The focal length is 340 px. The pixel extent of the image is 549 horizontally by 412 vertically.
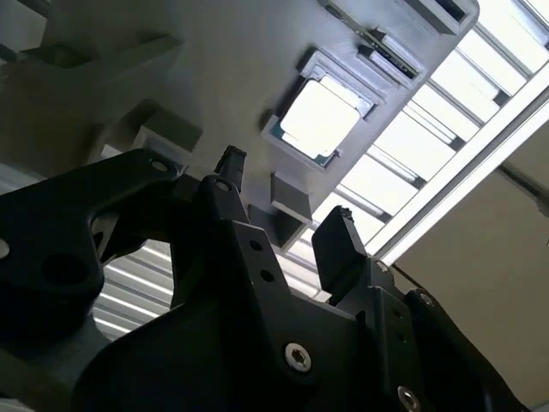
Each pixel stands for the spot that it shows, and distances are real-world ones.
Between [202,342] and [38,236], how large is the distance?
0.123 feet

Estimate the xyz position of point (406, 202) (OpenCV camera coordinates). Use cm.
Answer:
(11.0, -0.3, 28.1)

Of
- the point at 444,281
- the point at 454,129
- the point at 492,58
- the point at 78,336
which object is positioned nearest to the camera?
the point at 78,336

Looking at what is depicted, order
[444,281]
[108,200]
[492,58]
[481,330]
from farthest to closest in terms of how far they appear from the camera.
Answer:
[481,330] > [444,281] > [492,58] > [108,200]

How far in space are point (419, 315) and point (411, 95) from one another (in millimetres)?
171

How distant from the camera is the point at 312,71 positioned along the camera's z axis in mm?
209

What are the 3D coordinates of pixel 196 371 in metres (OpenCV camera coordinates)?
(-0.014, 0.030, 0.060)

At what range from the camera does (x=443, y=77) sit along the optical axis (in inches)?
9.04

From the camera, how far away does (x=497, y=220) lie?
4.082 feet

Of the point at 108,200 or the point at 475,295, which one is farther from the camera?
the point at 475,295

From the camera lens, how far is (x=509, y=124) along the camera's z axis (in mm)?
248

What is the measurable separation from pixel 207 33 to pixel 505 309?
1.781 m

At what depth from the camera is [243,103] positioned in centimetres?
23.0

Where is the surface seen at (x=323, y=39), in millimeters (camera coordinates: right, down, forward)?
(31, -103, 209)

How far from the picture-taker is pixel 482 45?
0.219 meters

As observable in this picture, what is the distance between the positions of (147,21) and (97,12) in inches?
1.16

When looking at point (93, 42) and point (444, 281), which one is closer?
point (93, 42)

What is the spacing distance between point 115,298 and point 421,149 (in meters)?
0.312

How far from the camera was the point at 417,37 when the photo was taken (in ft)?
0.683

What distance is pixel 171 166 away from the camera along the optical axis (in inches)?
4.28

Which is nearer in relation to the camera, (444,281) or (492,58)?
(492,58)

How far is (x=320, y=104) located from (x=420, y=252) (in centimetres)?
126.2

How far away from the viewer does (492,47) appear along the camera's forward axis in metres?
0.220
